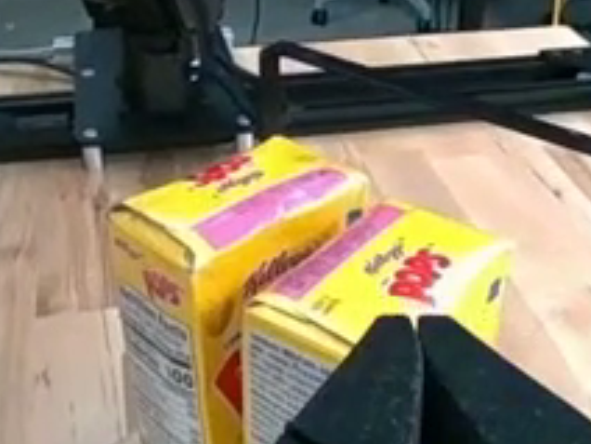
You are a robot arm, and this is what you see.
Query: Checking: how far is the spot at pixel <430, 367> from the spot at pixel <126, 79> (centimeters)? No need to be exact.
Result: 59 centimeters
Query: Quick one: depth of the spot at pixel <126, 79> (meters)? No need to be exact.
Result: 0.65 meters
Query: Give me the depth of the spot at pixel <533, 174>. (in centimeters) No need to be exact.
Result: 63 centimeters
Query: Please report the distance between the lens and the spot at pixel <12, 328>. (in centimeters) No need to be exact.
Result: 48 centimeters
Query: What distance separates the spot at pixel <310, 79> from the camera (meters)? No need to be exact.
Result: 0.72 meters
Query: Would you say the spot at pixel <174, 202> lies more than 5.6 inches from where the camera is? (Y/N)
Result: Y
